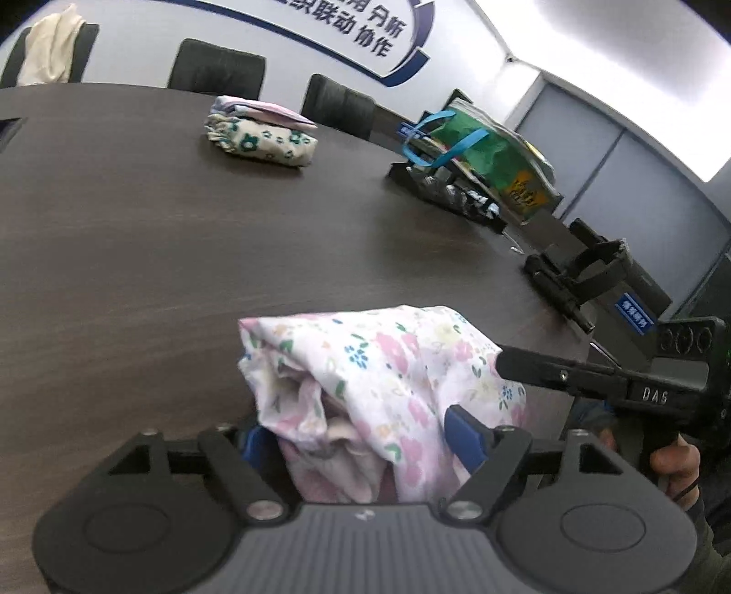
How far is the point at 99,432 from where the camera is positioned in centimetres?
10.4

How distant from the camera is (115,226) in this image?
0.635ft

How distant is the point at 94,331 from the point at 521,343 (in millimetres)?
437

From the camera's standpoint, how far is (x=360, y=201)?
0.51 metres

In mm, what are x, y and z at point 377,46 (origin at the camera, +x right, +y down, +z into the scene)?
(107, -2282, 1981)

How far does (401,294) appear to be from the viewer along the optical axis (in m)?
0.33

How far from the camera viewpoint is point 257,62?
1134mm

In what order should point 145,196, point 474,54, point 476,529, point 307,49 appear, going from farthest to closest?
1. point 474,54
2. point 307,49
3. point 145,196
4. point 476,529

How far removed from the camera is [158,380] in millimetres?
138

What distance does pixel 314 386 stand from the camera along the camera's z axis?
0.397ft

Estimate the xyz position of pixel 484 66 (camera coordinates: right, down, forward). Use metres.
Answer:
(1.243, -2.760, 2.537)

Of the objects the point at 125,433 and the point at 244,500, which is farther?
the point at 125,433

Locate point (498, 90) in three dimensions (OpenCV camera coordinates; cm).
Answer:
(155.9, -280.6, 295.6)

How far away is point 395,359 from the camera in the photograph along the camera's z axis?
0.14 metres

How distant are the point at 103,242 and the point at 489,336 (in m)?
0.38

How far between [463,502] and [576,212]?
3.88 meters

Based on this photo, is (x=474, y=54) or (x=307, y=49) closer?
(x=307, y=49)

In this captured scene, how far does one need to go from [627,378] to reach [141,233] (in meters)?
0.35

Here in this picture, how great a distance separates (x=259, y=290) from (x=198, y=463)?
0.16 meters

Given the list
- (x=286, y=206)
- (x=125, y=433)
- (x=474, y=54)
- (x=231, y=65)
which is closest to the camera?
(x=125, y=433)

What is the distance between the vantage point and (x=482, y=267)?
58.7 centimetres

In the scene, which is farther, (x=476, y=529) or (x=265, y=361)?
(x=265, y=361)

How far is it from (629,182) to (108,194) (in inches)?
157.68
